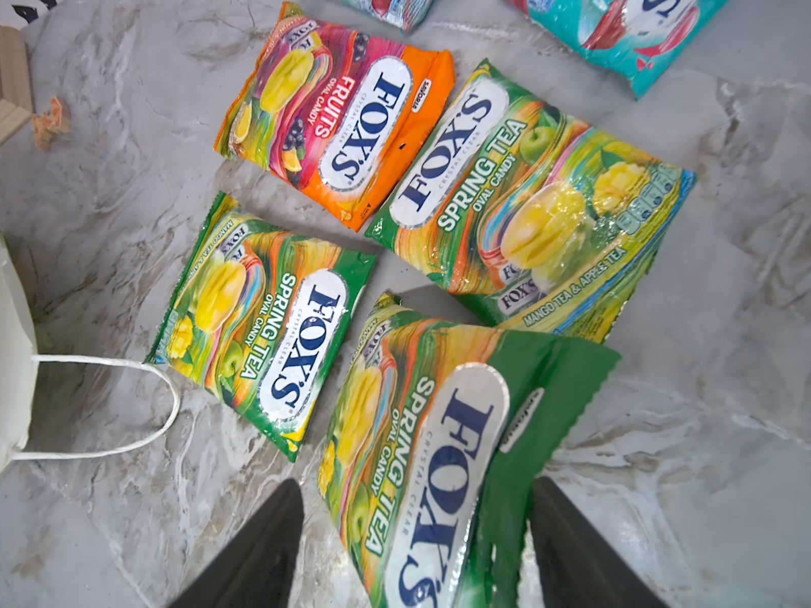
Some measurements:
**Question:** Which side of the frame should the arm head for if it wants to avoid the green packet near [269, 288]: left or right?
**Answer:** Right.

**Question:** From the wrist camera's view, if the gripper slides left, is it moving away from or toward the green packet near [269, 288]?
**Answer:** Toward.

